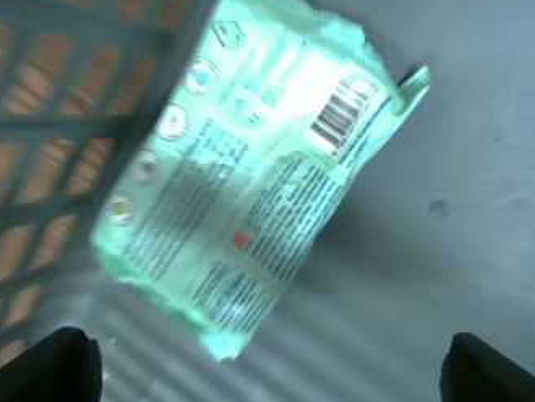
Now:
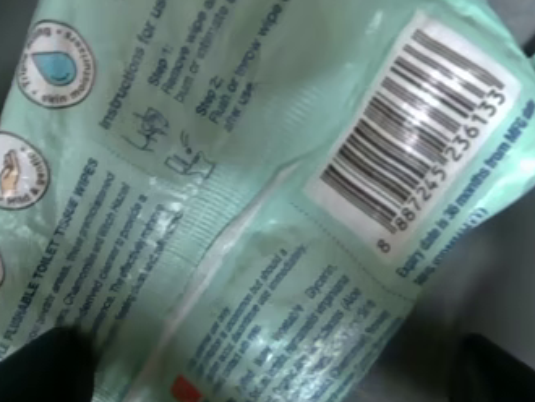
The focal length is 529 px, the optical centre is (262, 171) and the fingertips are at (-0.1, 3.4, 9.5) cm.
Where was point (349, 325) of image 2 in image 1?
[319, 189]
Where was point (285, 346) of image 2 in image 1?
[292, 204]
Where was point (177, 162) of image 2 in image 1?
[249, 121]
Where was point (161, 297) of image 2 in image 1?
[233, 188]
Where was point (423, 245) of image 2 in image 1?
[349, 150]
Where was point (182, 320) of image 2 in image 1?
[242, 199]
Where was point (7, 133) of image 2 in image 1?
[175, 106]
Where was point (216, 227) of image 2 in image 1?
[263, 153]
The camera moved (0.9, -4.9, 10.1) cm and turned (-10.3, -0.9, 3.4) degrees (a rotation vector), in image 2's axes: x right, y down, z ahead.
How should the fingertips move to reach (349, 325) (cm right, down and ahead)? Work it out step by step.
In image 1: (319, 189)
Lens distortion: small
Without the rotation = (319, 189) rotated by (10.3, 0.9, -3.4) degrees = (326, 90)
Parallax in y = 90 - 325 = -235 px
Pixels from centre = 90 - 171 = -81 px
Depth = (focal length × move down - pixels from centre × move ahead) / parallax = (529 × (-4.9) - (-81) × 10.1) / (-235) = (-2592.1 - (-818.1)) / (-235) = -1774 / (-235) = 7.5 cm
Right of the camera = (x - centre x) × depth / focal length = (349 - 262) × 7.5 / 529 = 1.2 cm
Down from the camera = (y - centre y) × depth / focal length = (325 - 171) × 7.5 / 529 = 2.2 cm
From the fingertips = (right, down, depth) - fingertips = (1.2, 2.2, 7.5) - (-0.1, 3.4, 9.5) = (1.3, -1.2, -2.0) cm
Between the fingers? no
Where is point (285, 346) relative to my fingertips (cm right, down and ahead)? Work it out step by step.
In image 1: (292, 204)
Lens distortion: small
Without the rotation = (292, 204) rotated by (10.3, 0.9, -3.4) degrees = (300, 107)
Parallax in y = 107 - 346 = -239 px
Pixels from centre = 107 - 171 = -64 px
Depth = (focal length × move down - pixels from centre × move ahead) / parallax = (529 × (-4.9) - (-64) × 10.1) / (-239) = (-2592.1 - (-646.4)) / (-239) = -1945.7 / (-239) = 8.1 cm
Right of the camera = (x - centre x) × depth / focal length = (285 - 262) × 8.1 / 529 = 0.4 cm
Down from the camera = (y - centre y) × depth / focal length = (346 - 171) × 8.1 / 529 = 2.7 cm
From the fingertips = (right, down, depth) - fingertips = (0.4, 2.7, 8.1) - (-0.1, 3.4, 9.5) = (0.5, -0.7, -1.4) cm
Between the fingers? maybe
